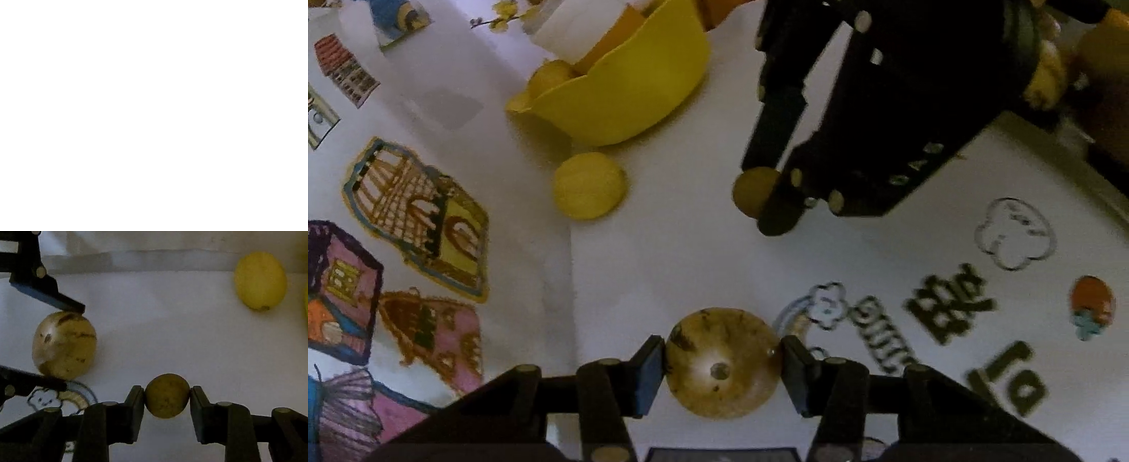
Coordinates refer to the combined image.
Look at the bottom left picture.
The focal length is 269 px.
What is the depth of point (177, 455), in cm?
17.1
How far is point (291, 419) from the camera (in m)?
0.081
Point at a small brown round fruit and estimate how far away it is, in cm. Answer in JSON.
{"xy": [167, 400], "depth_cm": 13.9}
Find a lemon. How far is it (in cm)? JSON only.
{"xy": [260, 285], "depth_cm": 24.6}
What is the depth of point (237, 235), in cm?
26.6
